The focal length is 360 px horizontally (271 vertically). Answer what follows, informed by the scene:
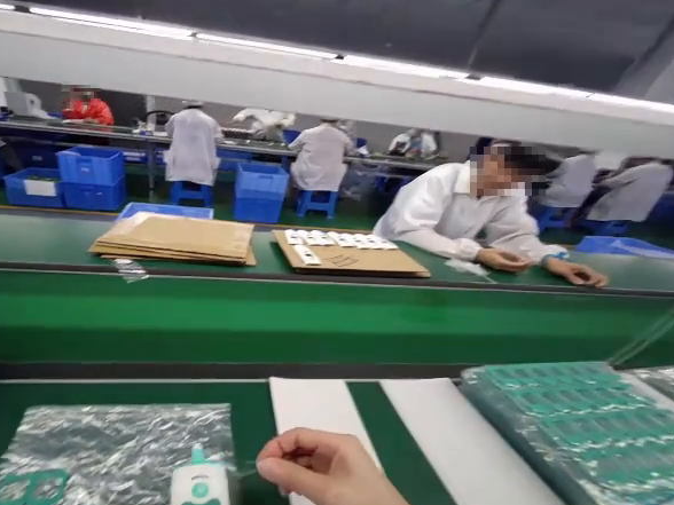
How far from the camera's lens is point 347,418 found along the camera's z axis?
1.524 feet

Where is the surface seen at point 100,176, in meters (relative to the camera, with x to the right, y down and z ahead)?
(-1.956, -0.861, 2.676)

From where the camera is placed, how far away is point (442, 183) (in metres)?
1.344

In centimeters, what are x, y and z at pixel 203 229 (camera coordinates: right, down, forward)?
(-35.8, -8.3, 91.8)

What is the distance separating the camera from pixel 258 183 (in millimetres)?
3120

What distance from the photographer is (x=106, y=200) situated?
283.5 centimetres

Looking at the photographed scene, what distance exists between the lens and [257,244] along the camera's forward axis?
998 mm

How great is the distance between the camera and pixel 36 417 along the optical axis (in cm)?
33.0

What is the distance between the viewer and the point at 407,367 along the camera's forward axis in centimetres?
58.5

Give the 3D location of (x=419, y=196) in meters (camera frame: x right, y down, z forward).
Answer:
(0.269, -0.255, 1.361)

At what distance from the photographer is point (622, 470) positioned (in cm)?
43.5

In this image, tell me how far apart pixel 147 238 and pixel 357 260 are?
547mm

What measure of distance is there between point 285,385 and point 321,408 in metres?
0.061

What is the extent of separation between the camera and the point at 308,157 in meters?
3.489

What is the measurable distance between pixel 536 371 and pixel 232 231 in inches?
29.37
